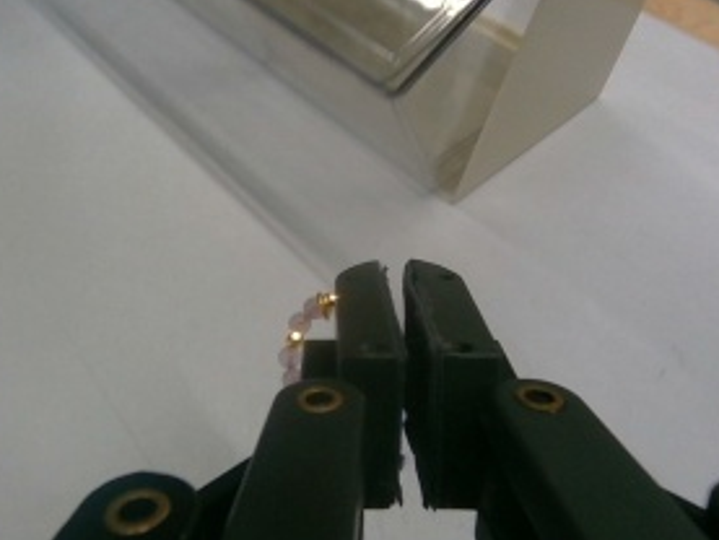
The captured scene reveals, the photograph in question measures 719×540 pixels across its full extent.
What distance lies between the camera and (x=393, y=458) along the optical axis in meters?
0.078

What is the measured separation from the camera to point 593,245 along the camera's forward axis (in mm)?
258

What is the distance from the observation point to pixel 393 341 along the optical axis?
81 mm

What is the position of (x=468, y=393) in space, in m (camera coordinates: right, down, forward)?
(0.015, 0.017, 0.077)

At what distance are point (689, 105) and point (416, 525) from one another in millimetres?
279

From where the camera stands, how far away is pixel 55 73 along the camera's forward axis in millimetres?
306

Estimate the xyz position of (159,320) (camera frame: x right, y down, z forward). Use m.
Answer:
(-0.079, 0.020, 0.220)

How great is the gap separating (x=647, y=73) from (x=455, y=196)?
0.551 feet

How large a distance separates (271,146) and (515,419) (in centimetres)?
23.6

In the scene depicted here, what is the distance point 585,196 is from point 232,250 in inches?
6.66

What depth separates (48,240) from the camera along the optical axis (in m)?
0.240

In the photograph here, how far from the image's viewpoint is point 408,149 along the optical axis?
26.2cm

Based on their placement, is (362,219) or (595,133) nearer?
(362,219)

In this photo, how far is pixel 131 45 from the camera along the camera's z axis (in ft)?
1.065

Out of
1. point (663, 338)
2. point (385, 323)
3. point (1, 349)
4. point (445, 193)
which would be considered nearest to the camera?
point (385, 323)

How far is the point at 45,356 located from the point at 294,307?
0.096 m

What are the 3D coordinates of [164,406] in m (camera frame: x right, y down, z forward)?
(-0.070, 0.049, 0.200)

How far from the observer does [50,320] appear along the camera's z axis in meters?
0.217

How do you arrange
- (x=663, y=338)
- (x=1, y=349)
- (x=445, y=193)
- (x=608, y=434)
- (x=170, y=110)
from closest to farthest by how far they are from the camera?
(x=608, y=434), (x=1, y=349), (x=663, y=338), (x=445, y=193), (x=170, y=110)

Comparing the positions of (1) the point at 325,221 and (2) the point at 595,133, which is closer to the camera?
(1) the point at 325,221

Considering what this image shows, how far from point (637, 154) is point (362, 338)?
0.874ft

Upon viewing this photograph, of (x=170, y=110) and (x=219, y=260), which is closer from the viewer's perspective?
(x=219, y=260)

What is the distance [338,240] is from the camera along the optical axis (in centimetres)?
24.9
